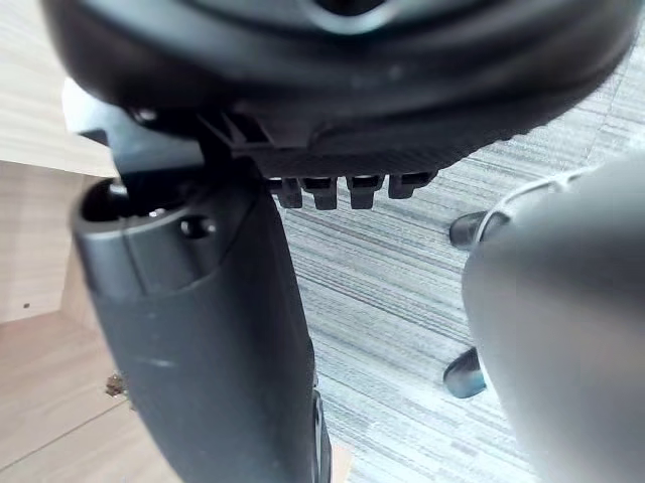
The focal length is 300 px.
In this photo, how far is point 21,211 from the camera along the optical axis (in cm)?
56.6

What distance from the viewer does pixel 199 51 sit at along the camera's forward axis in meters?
0.039

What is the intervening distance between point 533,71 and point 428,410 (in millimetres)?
654

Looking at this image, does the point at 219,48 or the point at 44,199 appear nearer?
the point at 219,48

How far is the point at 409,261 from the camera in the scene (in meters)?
0.572

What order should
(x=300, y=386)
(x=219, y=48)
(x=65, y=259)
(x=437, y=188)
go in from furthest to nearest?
1. (x=65, y=259)
2. (x=437, y=188)
3. (x=300, y=386)
4. (x=219, y=48)

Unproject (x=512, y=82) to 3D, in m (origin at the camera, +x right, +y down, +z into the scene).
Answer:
(0.027, -0.024, 0.045)

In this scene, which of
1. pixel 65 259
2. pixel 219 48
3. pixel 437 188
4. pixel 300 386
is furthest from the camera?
pixel 65 259

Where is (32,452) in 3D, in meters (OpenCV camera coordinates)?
(-0.418, 0.293, 0.410)

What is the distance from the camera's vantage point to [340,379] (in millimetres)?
621

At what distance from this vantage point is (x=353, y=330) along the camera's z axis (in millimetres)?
608

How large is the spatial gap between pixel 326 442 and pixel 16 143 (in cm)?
37.8

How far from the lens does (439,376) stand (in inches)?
22.45

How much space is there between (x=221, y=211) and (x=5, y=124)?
369 millimetres

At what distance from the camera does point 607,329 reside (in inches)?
5.50

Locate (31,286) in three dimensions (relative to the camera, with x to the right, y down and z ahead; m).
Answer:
(-0.621, 0.086, 0.625)

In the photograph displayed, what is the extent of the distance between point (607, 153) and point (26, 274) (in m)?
1.090

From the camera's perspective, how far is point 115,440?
48.5 centimetres

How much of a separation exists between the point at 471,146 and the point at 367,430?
67.7 cm

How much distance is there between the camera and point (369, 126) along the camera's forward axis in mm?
52

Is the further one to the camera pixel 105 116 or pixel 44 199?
pixel 44 199

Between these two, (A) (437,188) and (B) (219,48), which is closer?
(B) (219,48)

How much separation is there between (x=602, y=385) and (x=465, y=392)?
45.2 cm
